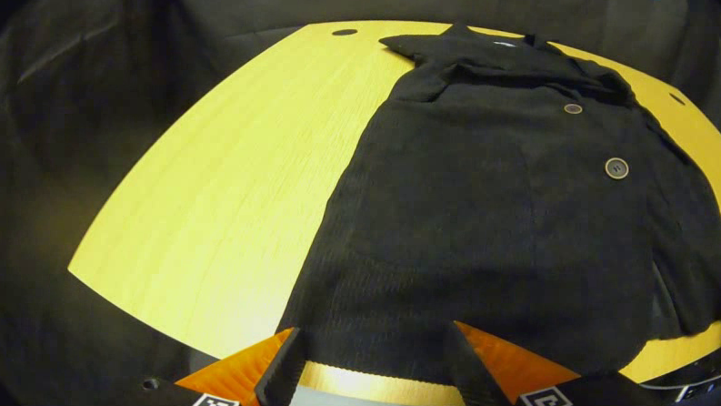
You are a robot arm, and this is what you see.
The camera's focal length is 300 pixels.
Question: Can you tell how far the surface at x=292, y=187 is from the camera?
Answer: Around 8.0 in.

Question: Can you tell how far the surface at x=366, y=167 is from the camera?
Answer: Around 7.9 in.

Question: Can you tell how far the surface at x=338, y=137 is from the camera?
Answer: Around 9.3 in.

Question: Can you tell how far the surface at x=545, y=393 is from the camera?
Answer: Around 2.2 in.

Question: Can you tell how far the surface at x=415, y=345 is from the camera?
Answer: Around 4.9 in.

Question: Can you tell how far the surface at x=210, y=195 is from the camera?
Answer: Around 8.2 in.

